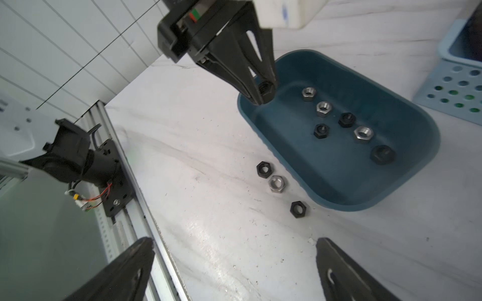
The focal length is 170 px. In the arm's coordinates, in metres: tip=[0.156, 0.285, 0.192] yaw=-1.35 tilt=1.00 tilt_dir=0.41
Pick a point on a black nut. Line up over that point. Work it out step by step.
Black nut: pixel (263, 173)
Going straight down, the gripper lands at: (270, 250)
Offset right in the picture: about 0.000 m
Offset up in the picture: about 0.104 m
Picture right, in the arm's axes = (cos(yaw), sin(yaw)) = (cos(-1.35), sin(-1.35)) = (0.219, -0.976)
Picture up, in the arm's axes = (-sin(yaw), cos(yaw)) = (0.976, 0.219)
Move = offset right * picture right + offset up * picture up = 0.000 * (0.219, -0.976) + 0.104 * (0.976, 0.219) = (0.102, 0.023) m
New position = tip + move = (0.156, 0.285) + (0.102, 0.023) = (0.258, 0.308) m
Distance to move = sqrt(0.102^2 + 0.023^2) = 0.105 m
Lined up before the move (within 0.02 m)? 0.105 >= 0.02, so no
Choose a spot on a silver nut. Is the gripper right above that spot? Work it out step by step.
Silver nut: pixel (364, 133)
Going straight down, the gripper lands at: (270, 250)
Offset right in the picture: about 0.162 m
Offset up in the picture: about 0.152 m
Picture right, in the arm's axes = (cos(yaw), sin(yaw)) = (cos(-1.35), sin(-1.35)) = (0.219, -0.976)
Picture up, in the arm's axes = (-sin(yaw), cos(yaw)) = (0.976, 0.219)
Move = offset right * picture right + offset up * picture up = 0.162 * (0.219, -0.976) + 0.152 * (0.976, 0.219) = (0.184, -0.125) m
New position = tip + move = (0.156, 0.285) + (0.184, -0.125) = (0.340, 0.160) m
Distance to move = sqrt(0.184^2 + (-0.125)^2) = 0.222 m
Lined up (within 0.02 m)? 0.222 >= 0.02, so no
